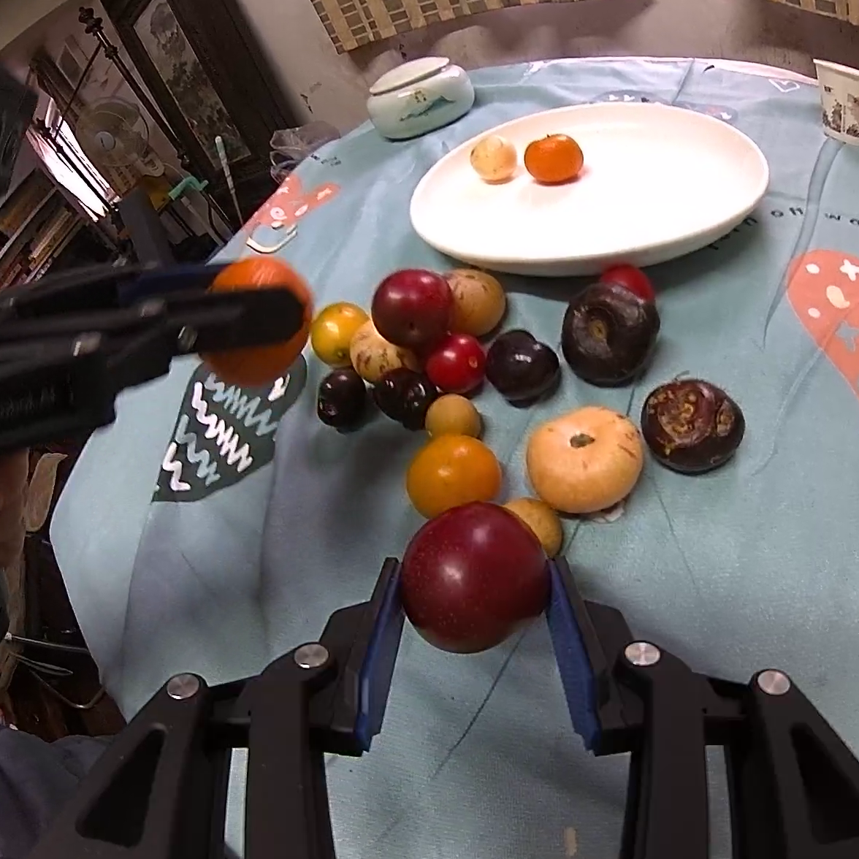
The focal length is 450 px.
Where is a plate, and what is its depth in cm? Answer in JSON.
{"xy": [667, 207], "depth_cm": 24.0}
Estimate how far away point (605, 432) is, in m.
0.160
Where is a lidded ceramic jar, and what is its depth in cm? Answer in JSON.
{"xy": [421, 98], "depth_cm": 39.3}
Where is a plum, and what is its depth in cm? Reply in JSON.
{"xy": [475, 575], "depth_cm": 10.0}
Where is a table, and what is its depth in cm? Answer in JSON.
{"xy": [814, 564], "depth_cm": 13.6}
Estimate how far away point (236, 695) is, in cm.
6.8
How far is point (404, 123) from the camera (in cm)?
42.1
